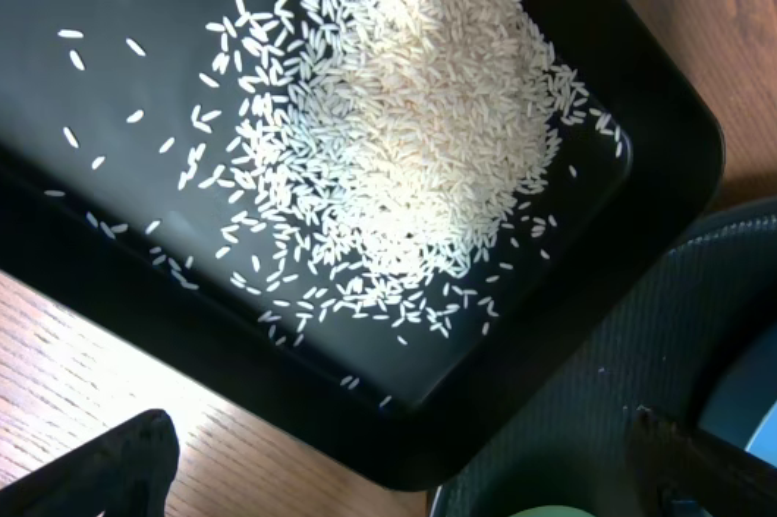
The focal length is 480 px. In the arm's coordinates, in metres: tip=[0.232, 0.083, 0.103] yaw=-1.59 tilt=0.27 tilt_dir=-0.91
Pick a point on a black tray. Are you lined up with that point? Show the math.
Black tray: pixel (9, 90)
Going straight down, the gripper lands at: (345, 269)
Error right in the picture ~ -0.111 m
Error up in the picture ~ 0.069 m
Picture right, in the arm's axes = (cos(yaw), sin(yaw)) = (cos(-1.59), sin(-1.59)) = (-0.019, -1.000)
Picture up, in the arm's axes = (-sin(yaw), cos(yaw)) = (1.000, -0.019)
Move = error right * picture right + error up * picture up = -0.111 * (-0.019, -1.000) + 0.069 * (1.000, -0.019) = (0.071, 0.110) m
Target = tip + move = (0.232, 0.083) + (0.071, 0.110) = (0.303, 0.193) m
Distance to move = sqrt(0.071**2 + 0.110**2) = 0.131 m
Lined up (within 0.02 m)? 0.131 >= 0.02, so no
